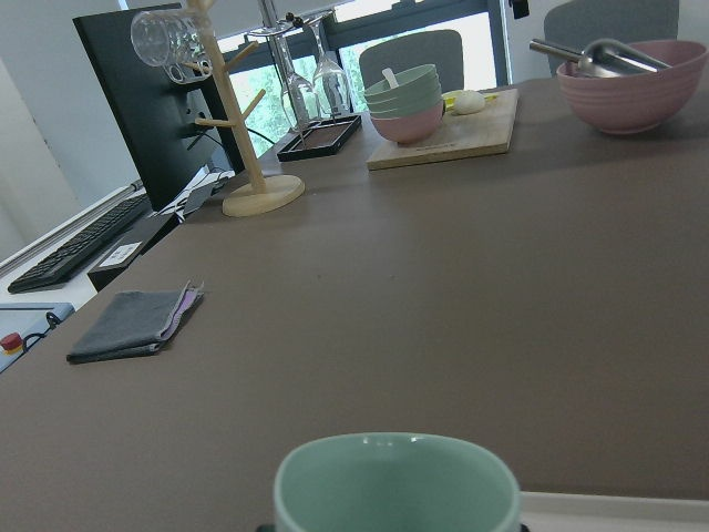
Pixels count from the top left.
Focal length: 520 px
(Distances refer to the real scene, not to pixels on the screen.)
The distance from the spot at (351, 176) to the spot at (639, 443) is 63.8 cm.
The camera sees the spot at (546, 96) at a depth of 105.7 cm.
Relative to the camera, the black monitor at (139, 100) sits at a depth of 80.7 cm.
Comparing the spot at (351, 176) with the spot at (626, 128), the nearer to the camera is the spot at (626, 128).
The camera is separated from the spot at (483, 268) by 52.3 cm.
